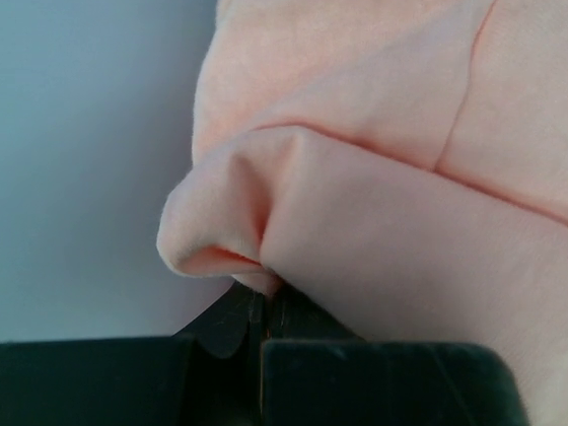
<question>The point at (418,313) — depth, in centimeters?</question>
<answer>10.1 cm, roughly.</answer>
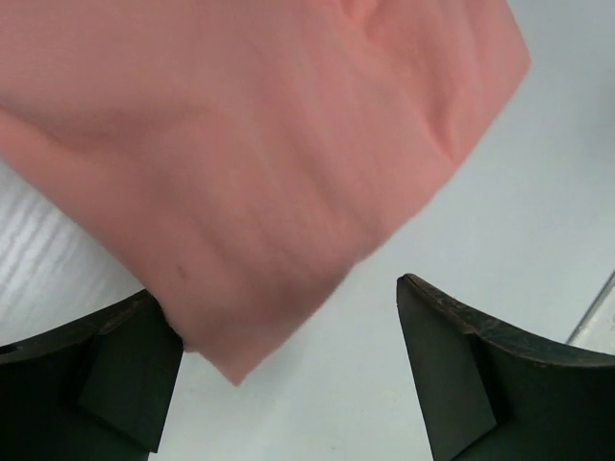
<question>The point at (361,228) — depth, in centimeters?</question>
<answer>19.8 cm, roughly.</answer>
